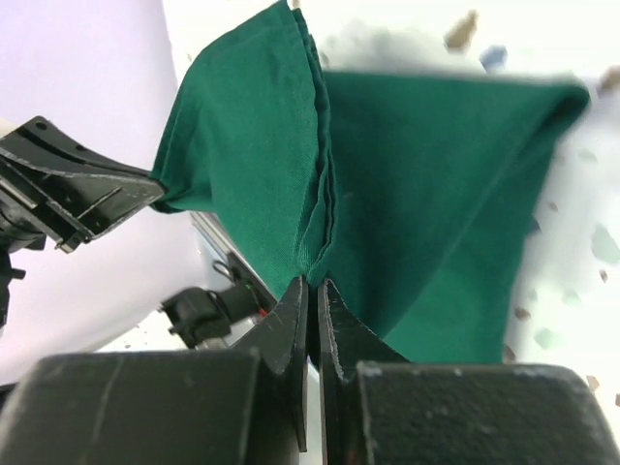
Of the spot at 463,66 and the spot at 571,126, which lies nearer to the camera?
Answer: spot at 571,126
What depth would a depth sensor at the camera report for the spot at 300,199 in centimetres? Number only.
Answer: 17.0
Would you say the spot at 338,339 lies more than 20 centimeters from where the camera is?
Answer: no
What distance separates the spot at 544,47 from the camera in centimetres? Number only.
Answer: 18.7
How far does the spot at 37,263 lie from the point of view of this shot in centimetres? Number only.
Answer: 69.1
Give me the direct distance from the spot at 544,47 to the spot at 463,66. Measure in centimetres. Number only.
Answer: 4.6
